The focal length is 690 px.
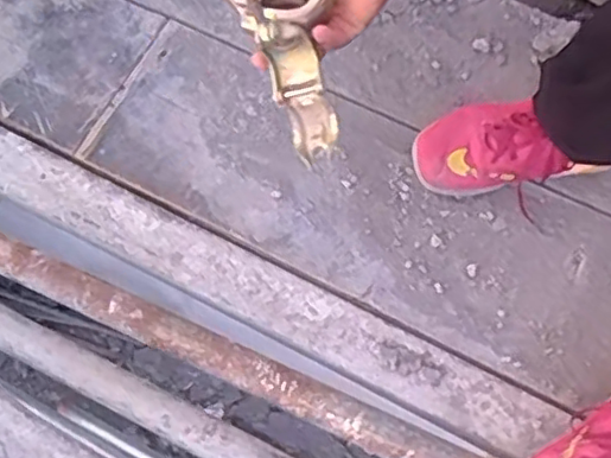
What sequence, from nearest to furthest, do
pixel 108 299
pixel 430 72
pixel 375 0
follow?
pixel 375 0, pixel 108 299, pixel 430 72

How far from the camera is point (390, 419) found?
0.78 meters

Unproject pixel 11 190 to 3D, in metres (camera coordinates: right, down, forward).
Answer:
(-0.366, -0.049, 0.817)

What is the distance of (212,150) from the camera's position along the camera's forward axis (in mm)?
898

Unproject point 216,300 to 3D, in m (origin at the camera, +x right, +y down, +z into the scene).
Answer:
(-0.107, 0.086, 0.814)

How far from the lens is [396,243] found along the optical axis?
2.924ft

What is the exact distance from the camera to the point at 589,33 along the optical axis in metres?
0.70

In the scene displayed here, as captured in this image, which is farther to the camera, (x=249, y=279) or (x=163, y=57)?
(x=163, y=57)

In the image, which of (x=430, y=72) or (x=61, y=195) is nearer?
(x=61, y=195)

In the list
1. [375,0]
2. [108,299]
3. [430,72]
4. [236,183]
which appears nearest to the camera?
[375,0]

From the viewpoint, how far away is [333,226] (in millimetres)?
882

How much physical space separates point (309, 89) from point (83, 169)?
351 mm

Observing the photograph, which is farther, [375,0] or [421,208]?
[421,208]

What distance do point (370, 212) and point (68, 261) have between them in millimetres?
385

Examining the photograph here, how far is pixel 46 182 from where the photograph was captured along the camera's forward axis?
2.722ft

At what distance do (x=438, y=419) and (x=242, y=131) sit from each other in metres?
0.43

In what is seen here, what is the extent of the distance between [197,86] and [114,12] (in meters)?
0.18

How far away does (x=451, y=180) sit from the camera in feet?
2.98

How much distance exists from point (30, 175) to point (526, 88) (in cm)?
68.1

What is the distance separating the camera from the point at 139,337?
2.566 ft

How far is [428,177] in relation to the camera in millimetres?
910

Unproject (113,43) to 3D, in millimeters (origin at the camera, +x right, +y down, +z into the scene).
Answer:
(-269, -262, 942)

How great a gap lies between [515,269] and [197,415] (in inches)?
17.06
